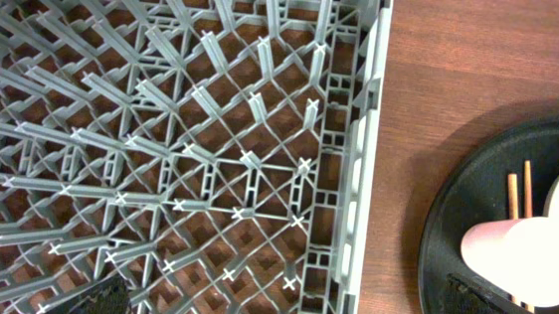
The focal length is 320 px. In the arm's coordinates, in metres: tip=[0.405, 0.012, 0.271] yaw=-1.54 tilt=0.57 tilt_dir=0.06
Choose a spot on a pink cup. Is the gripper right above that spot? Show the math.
Pink cup: pixel (526, 252)
Where the gripper would land: (291, 236)
Gap right in the image ~ 0.207 m
Gap up in the image ~ -0.008 m
Image right, in the arm's axes = (cos(yaw), sin(yaw)) = (cos(-1.54), sin(-1.54)) = (0.031, -1.000)
Image up, in the arm's axes = (-sin(yaw), cos(yaw)) = (1.000, 0.031)
Move = gap right * image right + gap up * image up = 0.207 * (0.031, -1.000) + (-0.008) * (1.000, 0.031) = (-0.002, -0.207) m
Target = tip + move = (0.405, 0.012) + (-0.002, -0.207) = (0.403, -0.195) m
Length of the move = sqrt((-0.002)**2 + (-0.207)**2) = 0.207 m
Lined up (within 0.02 m)? 0.207 >= 0.02, so no
